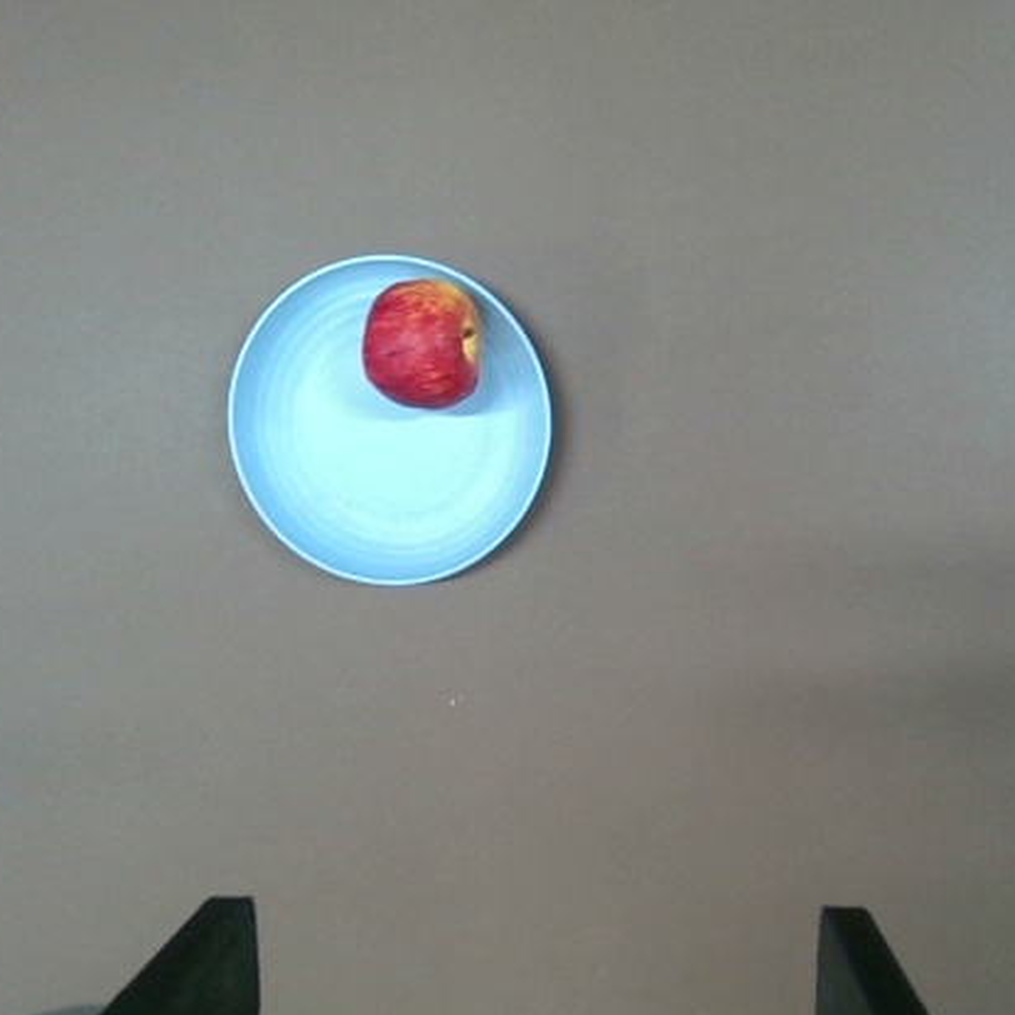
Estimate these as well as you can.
Suppose you set the apple and the blue plate @ column 387, row 492 one over the other. Which one could be fully concealed beneath the other, the apple or the blue plate @ column 387, row 492? The apple
Centered and lined up on top of the blue plate @ column 387, row 492, would the apple extend past both ends of it? No
